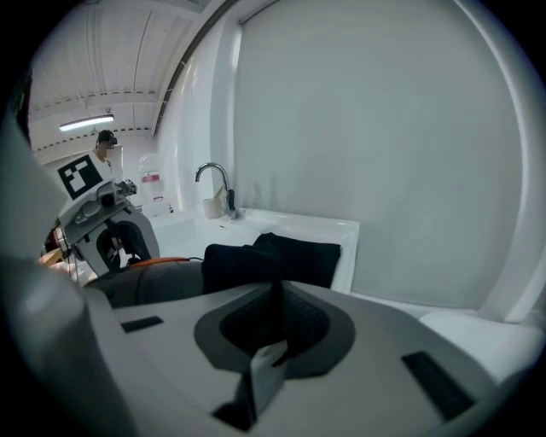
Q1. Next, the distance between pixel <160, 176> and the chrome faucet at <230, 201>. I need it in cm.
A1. around 116.9 cm

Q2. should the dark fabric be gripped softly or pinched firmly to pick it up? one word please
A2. firmly

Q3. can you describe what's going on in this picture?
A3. it's a wide fisheye view of a bright, mostly white room with a sink and a dark cloth draped at its edge. off to the left there's a person in dark headgear near some grey equipment with a black and white square marker on it. a big plain pale panel fills much of the background.

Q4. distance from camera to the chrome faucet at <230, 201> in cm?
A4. around 50.4 cm

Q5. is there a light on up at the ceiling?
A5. yes, a bright strip light

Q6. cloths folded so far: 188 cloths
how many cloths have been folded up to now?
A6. 188 cloths

